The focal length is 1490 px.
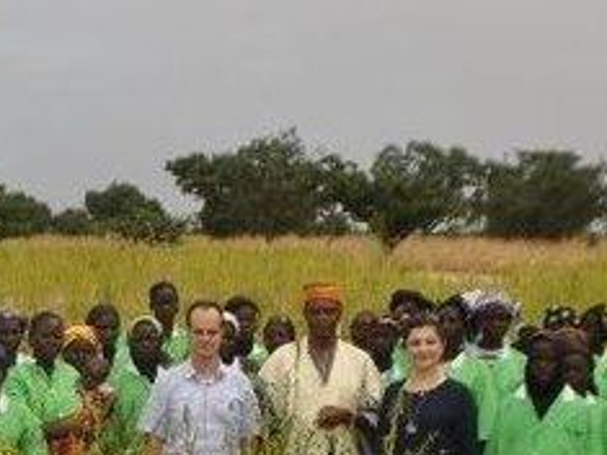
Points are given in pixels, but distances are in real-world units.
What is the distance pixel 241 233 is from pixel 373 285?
1024 inches

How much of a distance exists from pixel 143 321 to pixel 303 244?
16.0 metres

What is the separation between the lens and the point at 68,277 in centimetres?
1619

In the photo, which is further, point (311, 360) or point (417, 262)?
point (417, 262)

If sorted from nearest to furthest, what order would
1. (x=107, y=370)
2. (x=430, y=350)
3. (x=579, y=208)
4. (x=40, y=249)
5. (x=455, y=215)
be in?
1. (x=430, y=350)
2. (x=107, y=370)
3. (x=40, y=249)
4. (x=455, y=215)
5. (x=579, y=208)

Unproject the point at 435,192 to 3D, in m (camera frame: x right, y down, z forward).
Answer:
(3.02, -0.79, 34.99)

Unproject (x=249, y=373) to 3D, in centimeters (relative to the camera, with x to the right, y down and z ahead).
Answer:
(-25, 68, 691)

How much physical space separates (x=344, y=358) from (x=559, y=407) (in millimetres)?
898

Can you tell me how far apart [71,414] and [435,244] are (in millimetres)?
19445

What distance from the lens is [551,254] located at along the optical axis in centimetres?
2062

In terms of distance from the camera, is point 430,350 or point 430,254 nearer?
point 430,350

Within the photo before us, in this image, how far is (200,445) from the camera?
5.94 m

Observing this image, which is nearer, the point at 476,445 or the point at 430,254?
the point at 476,445

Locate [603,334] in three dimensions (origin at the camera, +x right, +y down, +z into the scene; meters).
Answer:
(1.58, 0.57, 8.08)

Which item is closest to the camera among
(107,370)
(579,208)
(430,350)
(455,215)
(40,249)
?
(430,350)

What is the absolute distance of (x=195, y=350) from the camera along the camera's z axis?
235 inches

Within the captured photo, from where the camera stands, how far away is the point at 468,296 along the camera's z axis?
25.0 feet

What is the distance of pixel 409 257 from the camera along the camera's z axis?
2229 centimetres

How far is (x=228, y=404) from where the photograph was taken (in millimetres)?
5959

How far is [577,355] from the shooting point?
580 cm

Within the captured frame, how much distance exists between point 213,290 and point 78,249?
3855 mm

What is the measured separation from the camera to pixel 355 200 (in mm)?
38292

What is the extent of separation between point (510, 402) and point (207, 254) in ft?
42.0
